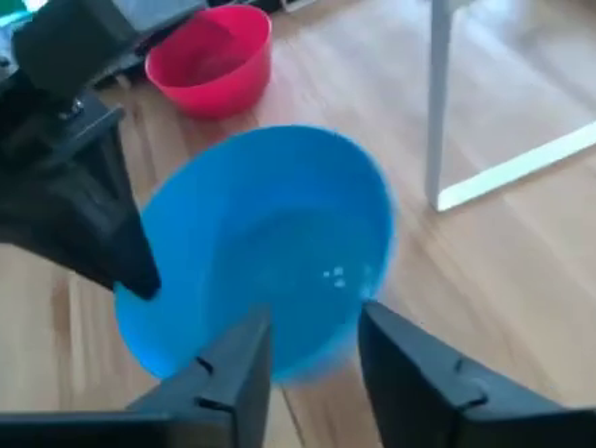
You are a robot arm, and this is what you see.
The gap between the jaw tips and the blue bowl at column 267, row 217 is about 3.7 inches.
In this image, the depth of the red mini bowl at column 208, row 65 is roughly 17.5 inches.
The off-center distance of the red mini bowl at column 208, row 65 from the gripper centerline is 3.2 inches to the left.
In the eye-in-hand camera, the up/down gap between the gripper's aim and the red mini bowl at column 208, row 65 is 2.7 inches up.
